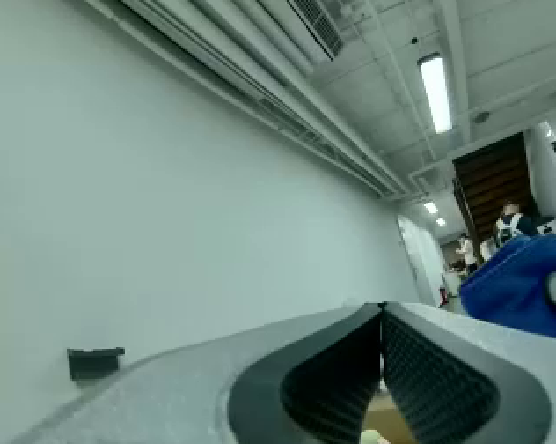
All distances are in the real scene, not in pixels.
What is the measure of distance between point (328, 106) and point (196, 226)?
4.235 feet

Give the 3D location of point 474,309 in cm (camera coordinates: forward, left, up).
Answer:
(14.9, -12.8, -6.7)

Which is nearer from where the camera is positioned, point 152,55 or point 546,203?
point 152,55

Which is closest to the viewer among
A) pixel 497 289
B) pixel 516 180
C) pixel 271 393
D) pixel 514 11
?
pixel 271 393

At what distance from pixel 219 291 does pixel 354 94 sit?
6.460 ft

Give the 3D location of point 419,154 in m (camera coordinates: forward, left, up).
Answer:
(3.300, -1.954, 0.940)

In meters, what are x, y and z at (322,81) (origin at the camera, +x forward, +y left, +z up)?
(2.067, -0.321, 1.181)

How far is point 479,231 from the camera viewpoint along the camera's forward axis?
3.619 meters

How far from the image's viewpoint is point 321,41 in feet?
4.704

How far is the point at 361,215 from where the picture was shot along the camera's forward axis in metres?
3.178

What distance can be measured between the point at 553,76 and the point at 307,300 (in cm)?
336.1

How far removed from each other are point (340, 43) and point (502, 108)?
252.0 cm

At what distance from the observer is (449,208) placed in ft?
12.626

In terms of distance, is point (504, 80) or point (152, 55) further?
point (504, 80)

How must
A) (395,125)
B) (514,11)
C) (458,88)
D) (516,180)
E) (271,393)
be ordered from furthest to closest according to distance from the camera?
(516,180)
(395,125)
(458,88)
(514,11)
(271,393)

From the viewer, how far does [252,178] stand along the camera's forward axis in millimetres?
1848

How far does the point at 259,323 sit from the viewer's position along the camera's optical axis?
148.7cm

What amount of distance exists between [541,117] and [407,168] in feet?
6.951

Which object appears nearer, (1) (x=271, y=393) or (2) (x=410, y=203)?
(1) (x=271, y=393)

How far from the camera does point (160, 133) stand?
137.0cm

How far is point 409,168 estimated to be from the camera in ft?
11.743

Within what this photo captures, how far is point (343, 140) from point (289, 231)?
112.0cm

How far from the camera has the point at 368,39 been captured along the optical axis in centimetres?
163.8
